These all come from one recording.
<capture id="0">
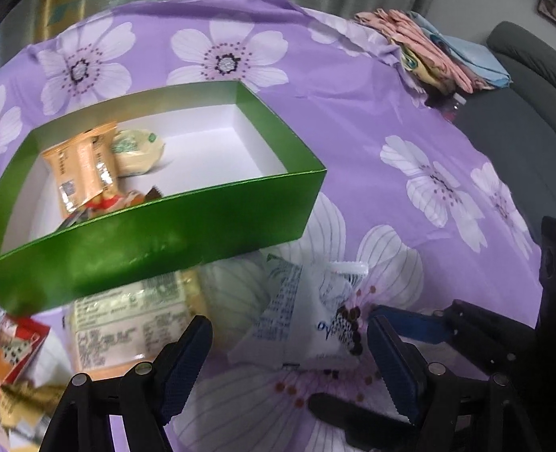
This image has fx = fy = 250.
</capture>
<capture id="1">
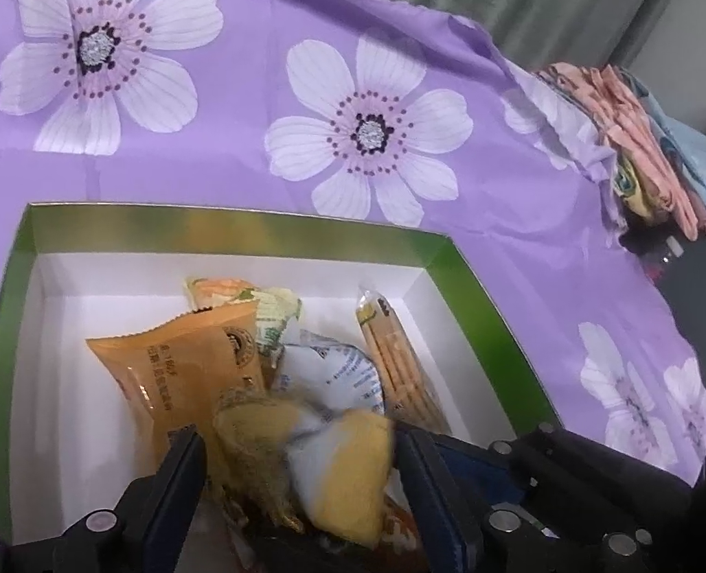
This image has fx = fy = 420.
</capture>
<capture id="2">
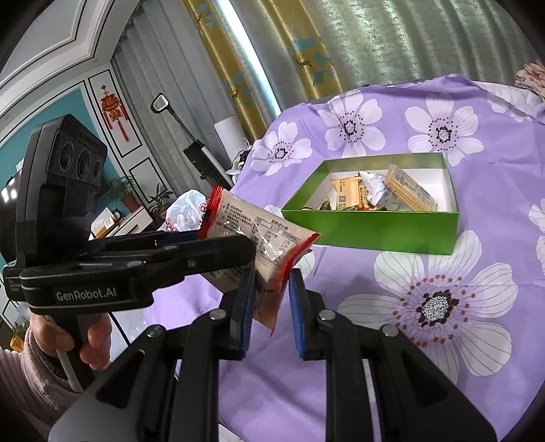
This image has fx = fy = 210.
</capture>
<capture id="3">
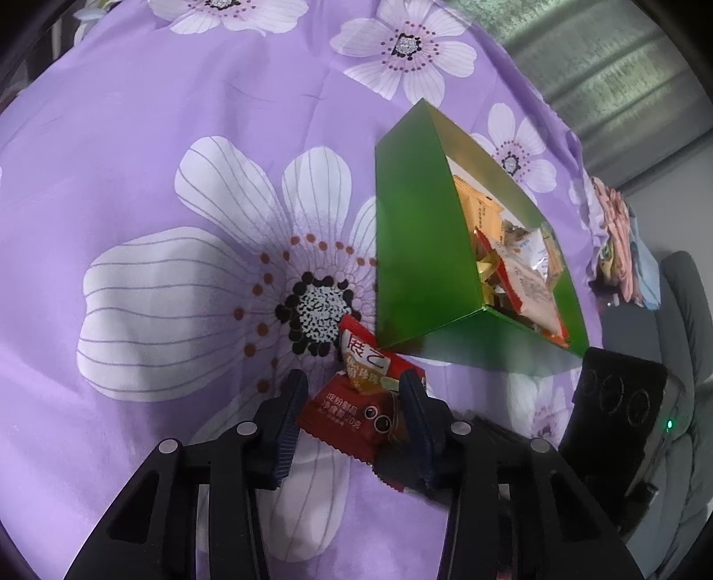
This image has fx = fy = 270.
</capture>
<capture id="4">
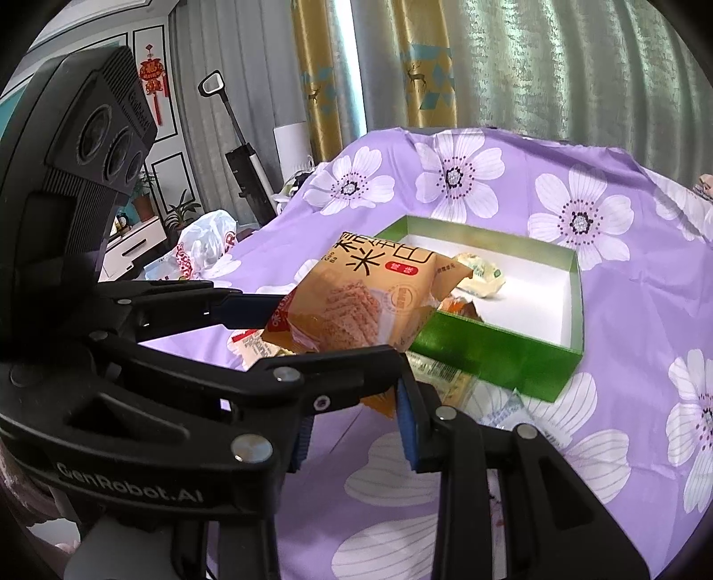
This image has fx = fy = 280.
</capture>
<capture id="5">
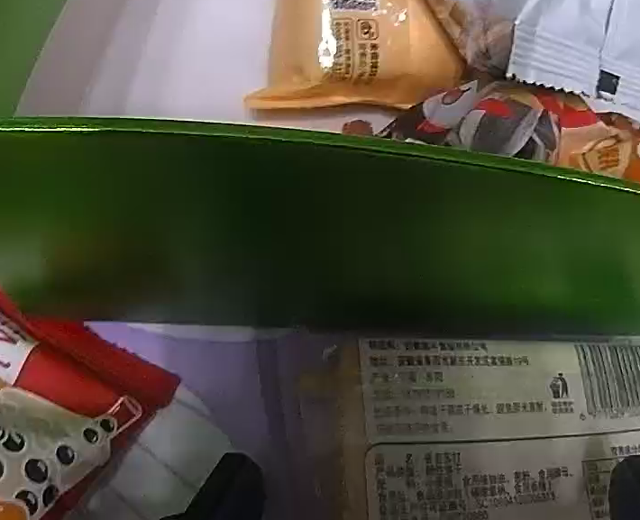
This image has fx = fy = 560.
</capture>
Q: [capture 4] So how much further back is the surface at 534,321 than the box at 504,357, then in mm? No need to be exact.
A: Roughly 81 millimetres.
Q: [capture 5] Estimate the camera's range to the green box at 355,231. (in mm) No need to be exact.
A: Roughly 90 millimetres.
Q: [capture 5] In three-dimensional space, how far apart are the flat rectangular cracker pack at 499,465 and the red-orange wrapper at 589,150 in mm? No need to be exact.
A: Roughly 74 millimetres.
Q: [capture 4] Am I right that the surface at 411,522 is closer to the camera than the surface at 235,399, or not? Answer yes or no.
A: No.
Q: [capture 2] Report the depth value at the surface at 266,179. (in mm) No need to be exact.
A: Roughly 670 millimetres.
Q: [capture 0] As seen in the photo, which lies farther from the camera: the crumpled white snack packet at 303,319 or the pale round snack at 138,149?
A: The pale round snack.
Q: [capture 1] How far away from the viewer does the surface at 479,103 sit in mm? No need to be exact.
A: Roughly 469 millimetres.
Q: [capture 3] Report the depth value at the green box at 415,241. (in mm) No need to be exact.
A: Roughly 146 millimetres.
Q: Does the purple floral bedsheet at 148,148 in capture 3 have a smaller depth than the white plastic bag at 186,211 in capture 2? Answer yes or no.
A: Yes.
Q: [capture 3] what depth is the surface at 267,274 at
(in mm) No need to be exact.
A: Roughly 129 millimetres.
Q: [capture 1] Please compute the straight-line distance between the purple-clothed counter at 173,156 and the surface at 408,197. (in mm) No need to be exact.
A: Roughly 245 millimetres.
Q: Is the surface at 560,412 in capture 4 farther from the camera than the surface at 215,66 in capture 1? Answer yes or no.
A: No.
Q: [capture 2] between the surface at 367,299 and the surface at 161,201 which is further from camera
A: The surface at 161,201.
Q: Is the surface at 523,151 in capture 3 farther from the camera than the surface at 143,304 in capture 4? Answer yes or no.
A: Yes.
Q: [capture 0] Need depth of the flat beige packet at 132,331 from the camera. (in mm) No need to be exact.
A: Roughly 115 millimetres.
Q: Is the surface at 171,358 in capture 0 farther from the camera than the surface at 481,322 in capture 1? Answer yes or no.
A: No.
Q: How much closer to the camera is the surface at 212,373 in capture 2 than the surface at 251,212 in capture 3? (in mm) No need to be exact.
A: 83 millimetres.
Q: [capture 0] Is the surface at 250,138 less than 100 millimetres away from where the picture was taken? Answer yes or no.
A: No.
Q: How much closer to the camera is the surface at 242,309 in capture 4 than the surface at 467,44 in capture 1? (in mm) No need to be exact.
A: 294 millimetres.
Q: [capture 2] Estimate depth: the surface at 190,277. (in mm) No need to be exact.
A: Roughly 391 millimetres.
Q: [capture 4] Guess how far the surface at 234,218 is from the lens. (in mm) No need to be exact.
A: Roughly 1989 millimetres.
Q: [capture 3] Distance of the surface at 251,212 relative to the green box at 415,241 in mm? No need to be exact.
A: Roughly 90 millimetres.
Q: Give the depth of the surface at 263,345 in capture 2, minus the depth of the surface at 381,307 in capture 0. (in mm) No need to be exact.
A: 73 millimetres.
